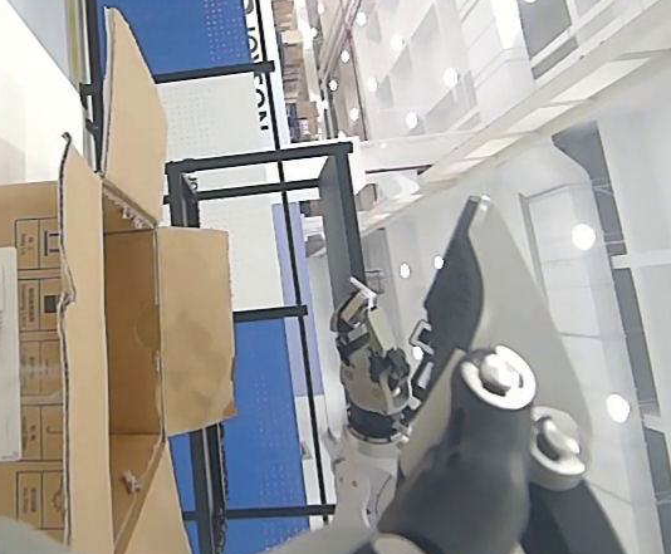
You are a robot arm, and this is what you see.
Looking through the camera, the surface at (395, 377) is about 70 cm away.
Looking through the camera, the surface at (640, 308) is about 522 cm away.
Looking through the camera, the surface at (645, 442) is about 537 cm away.
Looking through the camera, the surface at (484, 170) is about 619 cm away.
